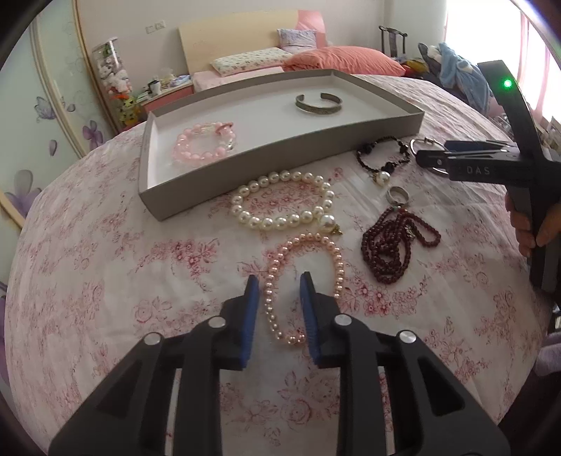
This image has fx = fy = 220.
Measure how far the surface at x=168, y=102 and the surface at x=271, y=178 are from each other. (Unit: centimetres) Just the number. 183.6
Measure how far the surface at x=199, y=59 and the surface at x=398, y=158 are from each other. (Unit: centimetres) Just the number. 207.9
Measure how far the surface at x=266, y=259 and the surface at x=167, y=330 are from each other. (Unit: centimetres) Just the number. 8.1
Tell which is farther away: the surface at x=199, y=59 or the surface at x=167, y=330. surface at x=199, y=59
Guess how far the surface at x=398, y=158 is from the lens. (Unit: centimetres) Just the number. 19.5
